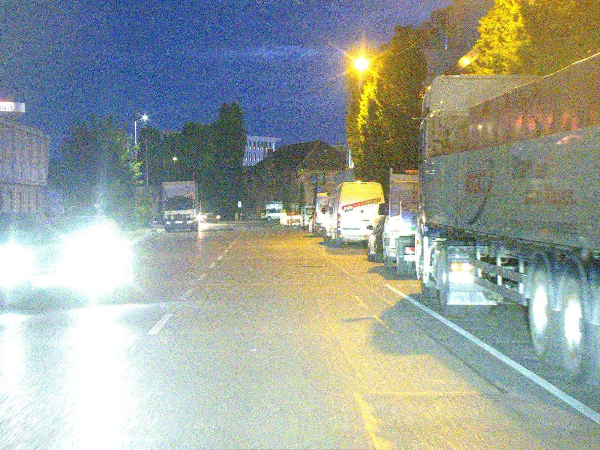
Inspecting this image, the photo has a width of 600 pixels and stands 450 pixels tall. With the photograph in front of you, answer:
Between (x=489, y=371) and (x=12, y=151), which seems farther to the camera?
(x=12, y=151)

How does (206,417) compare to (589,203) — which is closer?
(206,417)

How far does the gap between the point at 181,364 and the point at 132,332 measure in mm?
3214

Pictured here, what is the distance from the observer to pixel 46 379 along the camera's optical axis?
11.4 m

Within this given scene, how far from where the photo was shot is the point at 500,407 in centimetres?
995

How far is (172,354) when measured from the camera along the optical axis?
518 inches

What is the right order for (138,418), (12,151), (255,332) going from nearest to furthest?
(138,418)
(255,332)
(12,151)

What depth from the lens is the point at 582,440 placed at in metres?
8.64

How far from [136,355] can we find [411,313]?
6.06 metres

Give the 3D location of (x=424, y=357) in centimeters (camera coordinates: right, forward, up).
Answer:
(127, 1314, -134)

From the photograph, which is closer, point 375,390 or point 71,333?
point 375,390

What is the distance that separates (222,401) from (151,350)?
3560mm

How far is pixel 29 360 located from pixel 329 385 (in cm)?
346

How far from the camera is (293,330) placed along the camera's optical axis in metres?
15.7

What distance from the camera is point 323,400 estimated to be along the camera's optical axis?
10.2 meters

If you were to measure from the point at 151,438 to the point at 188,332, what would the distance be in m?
7.02

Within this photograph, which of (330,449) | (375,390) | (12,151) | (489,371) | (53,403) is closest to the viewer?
(330,449)

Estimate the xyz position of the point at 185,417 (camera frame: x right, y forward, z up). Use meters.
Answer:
(-0.83, 9.31, -1.38)

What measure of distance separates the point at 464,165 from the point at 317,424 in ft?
30.5

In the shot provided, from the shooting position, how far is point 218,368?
39.7 feet

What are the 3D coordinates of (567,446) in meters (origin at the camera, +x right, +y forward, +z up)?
(1.74, 8.40, -1.44)

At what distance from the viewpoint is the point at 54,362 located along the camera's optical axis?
41.5 feet

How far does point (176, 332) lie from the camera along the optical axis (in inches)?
607
